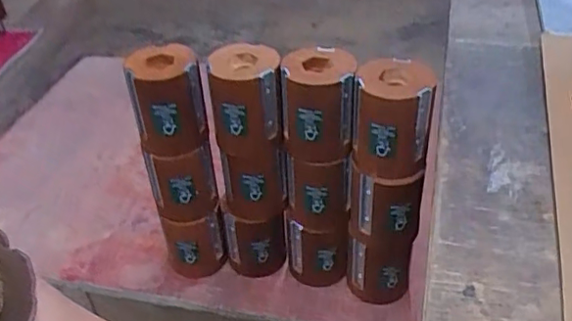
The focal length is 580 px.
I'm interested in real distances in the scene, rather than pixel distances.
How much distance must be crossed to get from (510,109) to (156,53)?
38.3 cm

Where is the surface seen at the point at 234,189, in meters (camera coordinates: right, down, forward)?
(-0.060, 0.033, 0.671)

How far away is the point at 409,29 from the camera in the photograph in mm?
2305

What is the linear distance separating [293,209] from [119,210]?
327 mm

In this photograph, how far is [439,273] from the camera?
0.452m

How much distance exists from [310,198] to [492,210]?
0.690 feet

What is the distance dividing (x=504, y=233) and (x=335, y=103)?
0.194 meters

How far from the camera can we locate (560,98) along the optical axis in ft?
1.988

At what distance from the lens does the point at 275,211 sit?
702 mm

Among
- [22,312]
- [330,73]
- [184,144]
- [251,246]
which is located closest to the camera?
[22,312]

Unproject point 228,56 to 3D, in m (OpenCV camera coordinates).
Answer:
(-0.061, -0.111, 0.614)

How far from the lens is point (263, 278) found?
73.6cm

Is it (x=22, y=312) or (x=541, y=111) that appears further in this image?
(x=541, y=111)

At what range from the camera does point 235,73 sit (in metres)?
0.603

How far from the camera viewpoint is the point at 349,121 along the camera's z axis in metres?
0.590

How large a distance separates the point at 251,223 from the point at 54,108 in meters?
0.667

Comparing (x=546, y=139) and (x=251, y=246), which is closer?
(x=546, y=139)

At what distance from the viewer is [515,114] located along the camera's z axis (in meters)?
0.605

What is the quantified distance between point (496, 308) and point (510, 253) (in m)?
0.058

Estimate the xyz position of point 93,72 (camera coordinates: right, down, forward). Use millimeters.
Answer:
(-391, -178, 1176)

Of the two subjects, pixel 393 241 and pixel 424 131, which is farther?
pixel 393 241

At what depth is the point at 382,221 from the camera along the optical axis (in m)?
0.633

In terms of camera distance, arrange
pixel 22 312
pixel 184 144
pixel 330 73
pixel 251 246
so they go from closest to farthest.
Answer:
pixel 22 312 → pixel 330 73 → pixel 184 144 → pixel 251 246
